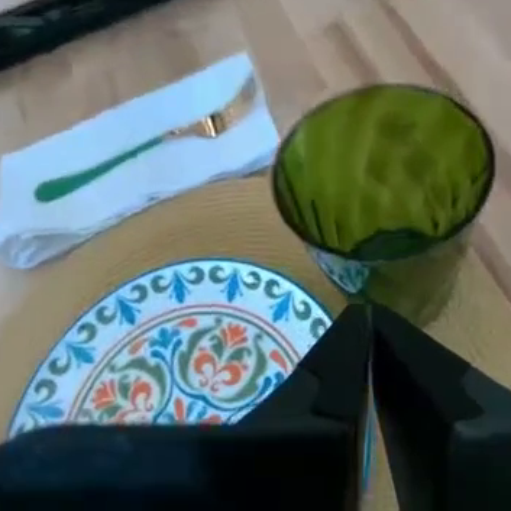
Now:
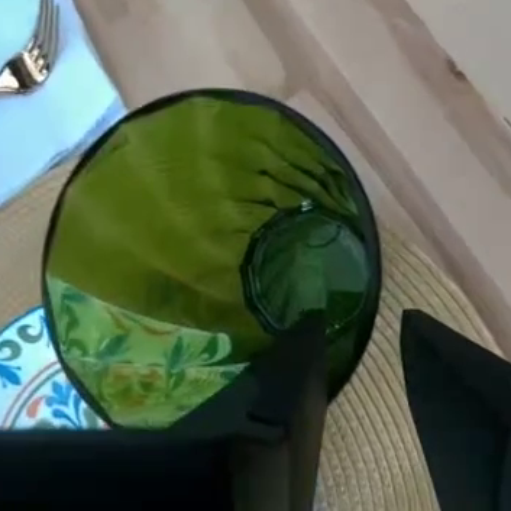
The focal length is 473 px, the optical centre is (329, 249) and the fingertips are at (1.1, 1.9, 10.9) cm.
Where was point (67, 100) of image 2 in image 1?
[240, 142]
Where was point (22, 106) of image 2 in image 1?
[206, 142]
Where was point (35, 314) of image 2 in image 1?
[172, 268]
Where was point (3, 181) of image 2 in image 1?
[176, 182]
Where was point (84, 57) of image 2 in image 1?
[263, 117]
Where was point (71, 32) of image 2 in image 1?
[258, 104]
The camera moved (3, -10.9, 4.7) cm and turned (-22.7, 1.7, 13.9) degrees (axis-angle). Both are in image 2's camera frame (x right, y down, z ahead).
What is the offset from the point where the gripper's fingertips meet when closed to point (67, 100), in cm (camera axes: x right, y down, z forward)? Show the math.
Same point in image 1: (240, 142)
Lens distortion: small
Corrected for the turn = (240, 142) rotated by (22.7, -1.7, -13.9) degrees = (154, -53)
Shift in y = -53 - 100 = -153 px
Pixels from centre = -53 - 249 = -302 px
Depth = (focal length * move down - pixels from centre * move ahead) / shift = (473 * (-10.9) - (-302) * 4.7) / (-153) = (-5155.7 - (-1419.4)) / (-153) = -3736.3 / (-153) = 24.4 cm
Right of the camera ≈ -13.7 cm
Down from the camera ≈ -7.8 cm
From the fingertips = (right, down, depth) - fingertips = (-13.7, -7.8, 24.4) - (1.1, 1.9, 10.9) = (-14.8, -9.7, 13.5) cm
Between the fingers? no
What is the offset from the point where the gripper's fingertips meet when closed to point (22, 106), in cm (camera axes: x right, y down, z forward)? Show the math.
Same point in image 1: (206, 142)
Lens distortion: small
Corrected for the turn = (206, 142) rotated by (22.7, -1.7, -13.9) degrees = (115, -43)
Shift in y = -43 - 106 = -149 px
Pixels from centre = -43 - 249 = -292 px
Depth = (focal length * move down - pixels from centre * move ahead) / shift = (473 * (-10.9) - (-292) * 4.7) / (-149) = (-5155.7 - (-1372.4)) / (-149) = -3783.3 / (-149) = 25.4 cm
Right of the camera ≈ -16.7 cm
Down from the camera ≈ -7.8 cm
From the fingertips = (right, down, depth) - fingertips = (-16.7, -7.8, 25.4) - (1.1, 1.9, 10.9) = (-17.8, -9.7, 14.5) cm
Between the fingers? no
